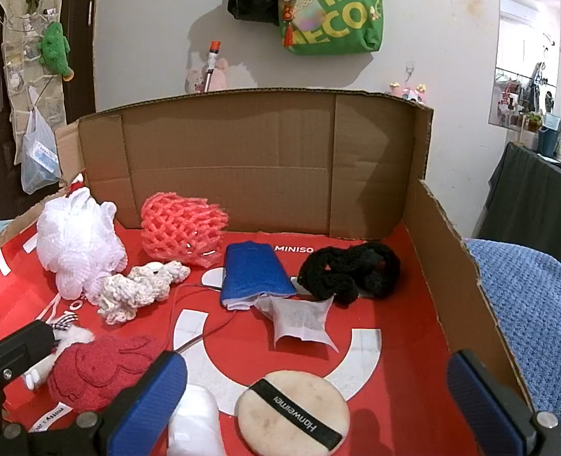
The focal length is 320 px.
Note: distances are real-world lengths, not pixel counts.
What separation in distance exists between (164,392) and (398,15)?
122.9 cm

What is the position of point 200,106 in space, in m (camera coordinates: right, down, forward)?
(-0.075, -0.112, 0.268)

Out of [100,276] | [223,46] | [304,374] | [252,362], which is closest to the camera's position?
[304,374]

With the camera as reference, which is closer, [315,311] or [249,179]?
[315,311]

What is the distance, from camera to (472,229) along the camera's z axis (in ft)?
3.839

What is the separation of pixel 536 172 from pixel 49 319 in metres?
1.167

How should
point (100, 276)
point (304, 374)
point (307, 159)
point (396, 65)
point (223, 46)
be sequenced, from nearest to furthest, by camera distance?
point (304, 374), point (100, 276), point (307, 159), point (396, 65), point (223, 46)

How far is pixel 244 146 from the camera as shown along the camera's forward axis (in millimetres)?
280

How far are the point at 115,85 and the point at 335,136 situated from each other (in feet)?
4.727

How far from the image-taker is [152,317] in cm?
20.7

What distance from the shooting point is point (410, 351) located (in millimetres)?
164

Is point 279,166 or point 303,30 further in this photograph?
point 303,30

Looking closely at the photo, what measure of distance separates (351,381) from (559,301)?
225 millimetres

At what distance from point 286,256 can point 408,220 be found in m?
0.112

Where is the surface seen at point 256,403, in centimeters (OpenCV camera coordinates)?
(-1.4, 8.5, 13.7)

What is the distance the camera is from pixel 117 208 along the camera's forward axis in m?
0.329

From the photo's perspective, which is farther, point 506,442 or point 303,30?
point 303,30

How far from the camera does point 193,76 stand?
1134 millimetres

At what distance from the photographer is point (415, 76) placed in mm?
977

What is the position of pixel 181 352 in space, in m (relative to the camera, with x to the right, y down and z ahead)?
(-0.063, 0.075, 0.178)

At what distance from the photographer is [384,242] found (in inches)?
11.22

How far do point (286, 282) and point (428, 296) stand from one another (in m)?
0.104

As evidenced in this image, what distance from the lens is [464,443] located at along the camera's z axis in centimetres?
10.1
